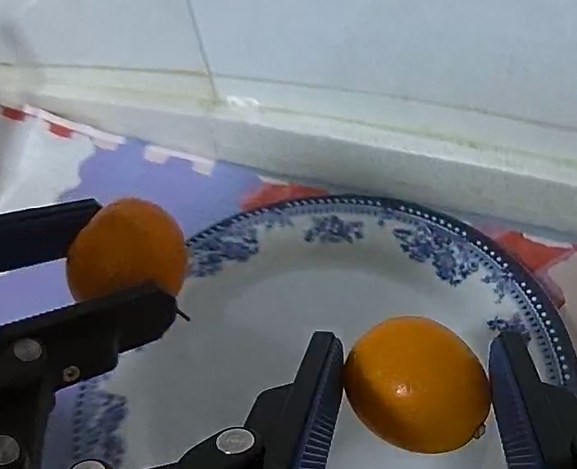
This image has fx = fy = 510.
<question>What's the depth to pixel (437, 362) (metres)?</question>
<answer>0.105 m</answer>
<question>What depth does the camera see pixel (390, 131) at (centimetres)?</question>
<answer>24.2 cm</answer>
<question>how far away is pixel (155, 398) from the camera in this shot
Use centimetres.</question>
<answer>22.0 cm</answer>
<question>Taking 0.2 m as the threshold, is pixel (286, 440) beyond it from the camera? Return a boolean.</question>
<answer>False</answer>
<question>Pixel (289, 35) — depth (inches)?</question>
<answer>9.3 in</answer>
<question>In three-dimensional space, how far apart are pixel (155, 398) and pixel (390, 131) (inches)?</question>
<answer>6.7 in</answer>
